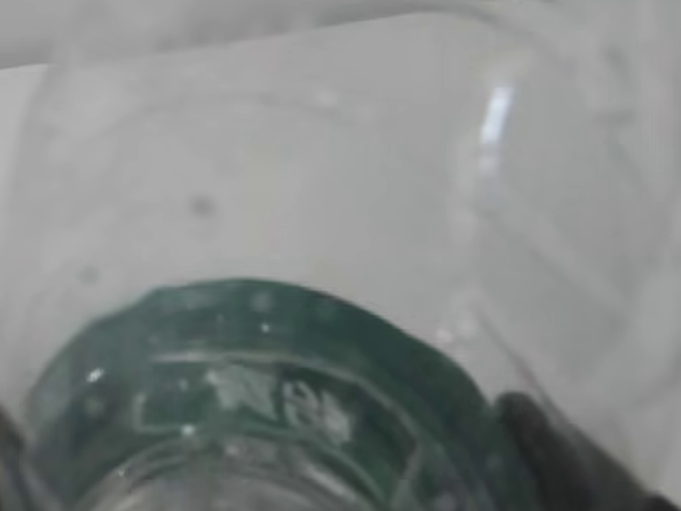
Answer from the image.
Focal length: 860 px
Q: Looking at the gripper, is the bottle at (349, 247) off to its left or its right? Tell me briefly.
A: Looks like right.
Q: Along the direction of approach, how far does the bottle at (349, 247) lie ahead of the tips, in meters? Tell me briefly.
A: 0.139 m in the pointing direction.
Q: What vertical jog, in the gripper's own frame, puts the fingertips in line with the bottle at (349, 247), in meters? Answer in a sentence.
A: Move 0.036 m down.
